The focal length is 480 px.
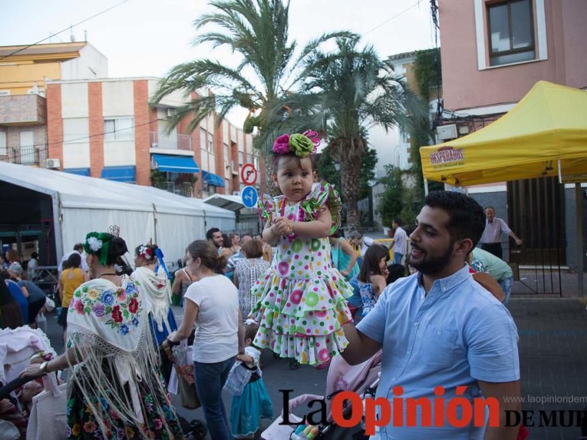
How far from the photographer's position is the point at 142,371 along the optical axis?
3.34 meters

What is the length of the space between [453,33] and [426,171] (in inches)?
332

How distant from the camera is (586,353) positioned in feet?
19.8

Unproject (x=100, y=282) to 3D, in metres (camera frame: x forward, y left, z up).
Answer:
(3.22, 1.28, -0.41)

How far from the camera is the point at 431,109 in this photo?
2104cm

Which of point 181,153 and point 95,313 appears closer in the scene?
point 95,313

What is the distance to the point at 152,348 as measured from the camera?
3.50m

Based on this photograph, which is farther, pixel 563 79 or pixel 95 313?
pixel 563 79

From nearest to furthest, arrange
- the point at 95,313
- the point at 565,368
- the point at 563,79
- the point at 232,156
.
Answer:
1. the point at 95,313
2. the point at 565,368
3. the point at 563,79
4. the point at 232,156

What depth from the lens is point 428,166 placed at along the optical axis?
747cm

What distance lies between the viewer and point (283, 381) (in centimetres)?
597

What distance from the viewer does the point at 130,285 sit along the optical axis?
3376 mm

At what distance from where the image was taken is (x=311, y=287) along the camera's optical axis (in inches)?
88.9

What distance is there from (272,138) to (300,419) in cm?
1202

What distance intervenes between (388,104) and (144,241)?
8654 millimetres

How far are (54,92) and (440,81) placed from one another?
24565 mm

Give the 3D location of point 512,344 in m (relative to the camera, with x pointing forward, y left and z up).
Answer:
(1.70, -0.78, -0.44)

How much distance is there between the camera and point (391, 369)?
6.47 ft

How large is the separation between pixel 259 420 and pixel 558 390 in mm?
3071

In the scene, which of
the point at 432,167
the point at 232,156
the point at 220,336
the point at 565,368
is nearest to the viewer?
the point at 220,336

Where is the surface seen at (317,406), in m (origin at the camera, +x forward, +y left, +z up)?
(4.13, -0.21, -1.60)

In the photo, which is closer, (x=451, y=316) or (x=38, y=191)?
(x=451, y=316)

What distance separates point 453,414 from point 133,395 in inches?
88.8
